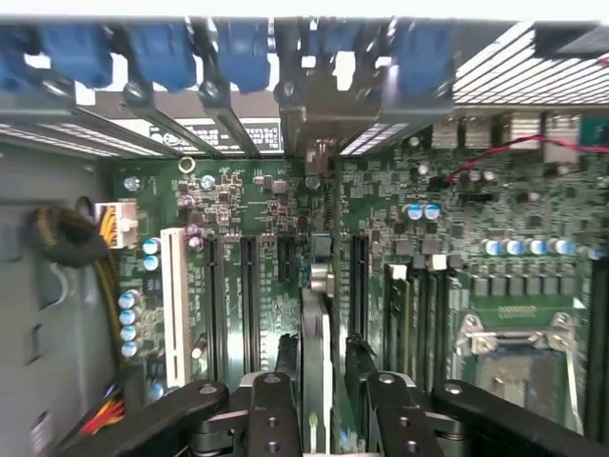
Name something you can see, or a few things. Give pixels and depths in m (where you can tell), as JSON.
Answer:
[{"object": "gpu", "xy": [316, 334]}, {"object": "processor socket", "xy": [519, 352], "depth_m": 0.221}, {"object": "green motherboard", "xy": [258, 220], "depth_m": 0.211}]

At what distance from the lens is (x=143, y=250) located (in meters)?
0.209

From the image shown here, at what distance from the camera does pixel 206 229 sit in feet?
0.689

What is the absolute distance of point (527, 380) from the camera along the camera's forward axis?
222 millimetres

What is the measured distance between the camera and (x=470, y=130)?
19.5 centimetres

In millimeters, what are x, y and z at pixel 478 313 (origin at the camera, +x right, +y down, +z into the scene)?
(102, 48, 219)

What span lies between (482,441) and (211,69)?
112mm

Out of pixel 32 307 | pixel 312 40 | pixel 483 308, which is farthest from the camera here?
pixel 483 308

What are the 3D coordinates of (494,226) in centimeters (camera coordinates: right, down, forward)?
(11.0, -0.4, 21.5)

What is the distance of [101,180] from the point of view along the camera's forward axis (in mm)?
204

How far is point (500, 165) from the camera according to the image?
212 mm

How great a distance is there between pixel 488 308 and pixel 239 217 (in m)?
0.154

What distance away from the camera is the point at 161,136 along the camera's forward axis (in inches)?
5.85

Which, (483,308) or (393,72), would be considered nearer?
(393,72)

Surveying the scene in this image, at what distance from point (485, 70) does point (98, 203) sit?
0.589ft

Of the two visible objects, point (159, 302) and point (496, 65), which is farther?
point (159, 302)

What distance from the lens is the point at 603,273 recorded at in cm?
21.8

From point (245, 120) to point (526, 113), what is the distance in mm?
145
